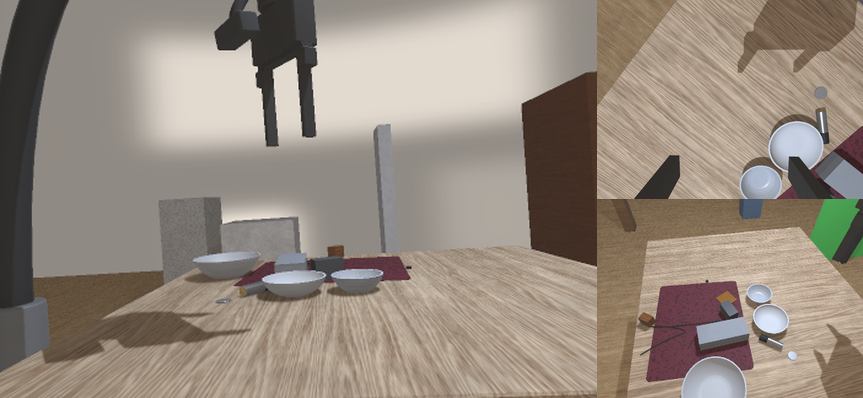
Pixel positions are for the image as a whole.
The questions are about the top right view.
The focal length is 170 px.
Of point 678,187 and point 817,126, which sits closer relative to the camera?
point 817,126

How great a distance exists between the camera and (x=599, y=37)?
992 millimetres

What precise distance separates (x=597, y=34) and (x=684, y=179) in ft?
3.465

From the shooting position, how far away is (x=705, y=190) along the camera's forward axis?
0.372m

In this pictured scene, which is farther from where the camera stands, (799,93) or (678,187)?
(678,187)

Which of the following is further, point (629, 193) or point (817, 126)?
point (629, 193)

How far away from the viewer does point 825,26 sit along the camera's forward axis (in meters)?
0.320

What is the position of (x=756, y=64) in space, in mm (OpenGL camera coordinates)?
(50, 67, -332)

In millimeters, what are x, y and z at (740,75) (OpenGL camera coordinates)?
(20, 47, -335)

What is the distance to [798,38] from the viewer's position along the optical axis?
32.4 cm

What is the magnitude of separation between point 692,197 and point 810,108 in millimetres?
309

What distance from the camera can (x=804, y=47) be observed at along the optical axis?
32.6 centimetres

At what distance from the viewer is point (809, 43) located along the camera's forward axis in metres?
0.325

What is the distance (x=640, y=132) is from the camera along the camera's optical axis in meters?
0.355

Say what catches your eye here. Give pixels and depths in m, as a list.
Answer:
- coin [820, 93]: 0.336 m
- block [841, 177]: 0.324 m
- bowl [796, 144]: 0.350 m
- battery [822, 125]: 0.329 m

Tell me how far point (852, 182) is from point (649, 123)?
0.407m

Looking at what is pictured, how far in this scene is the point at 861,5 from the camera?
31.4 cm

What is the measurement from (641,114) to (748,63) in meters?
0.237
